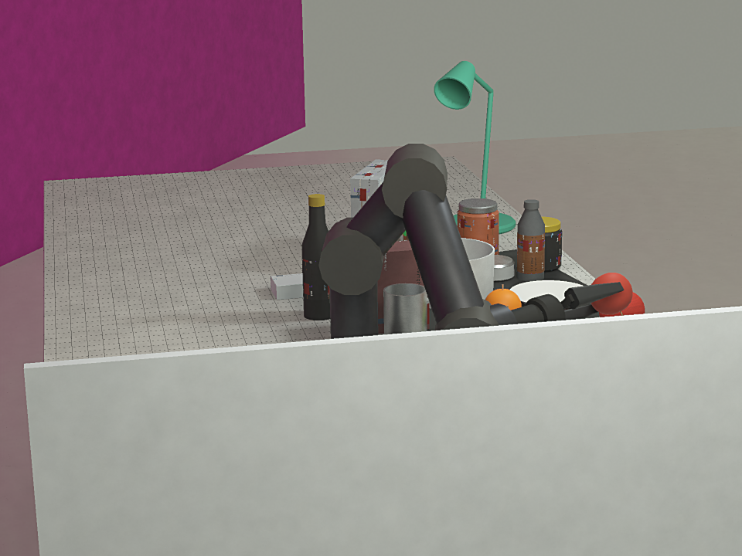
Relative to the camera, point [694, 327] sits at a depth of 2.32m.
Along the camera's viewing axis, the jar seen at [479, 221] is 3.24m out.
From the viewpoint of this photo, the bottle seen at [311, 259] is 2.91m away.
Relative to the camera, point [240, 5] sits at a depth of 7.34m.
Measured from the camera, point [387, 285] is 2.84m away.
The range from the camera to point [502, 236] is 3.48m.
